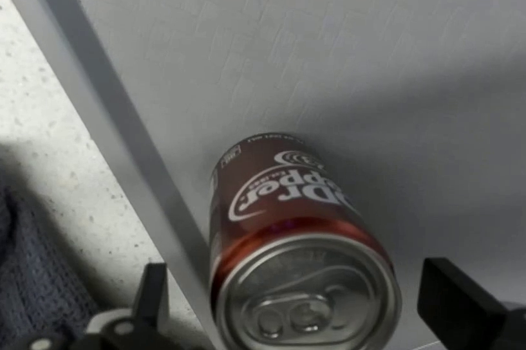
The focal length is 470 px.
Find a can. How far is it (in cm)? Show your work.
Location: (306, 298)
Edges: (211, 257), (387, 255)
Size in the image = √((387 - 211)² + (257 - 255)²) = 176 px
Real size ≈ 5.2 cm
Distance = focal length × real size / size in the image = 470 × 5.2 / 176 = 13.9 cm
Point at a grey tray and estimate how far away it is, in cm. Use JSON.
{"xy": [446, 94], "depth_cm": 21.4}
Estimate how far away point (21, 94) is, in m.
0.212
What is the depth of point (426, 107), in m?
0.216
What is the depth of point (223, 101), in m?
0.214
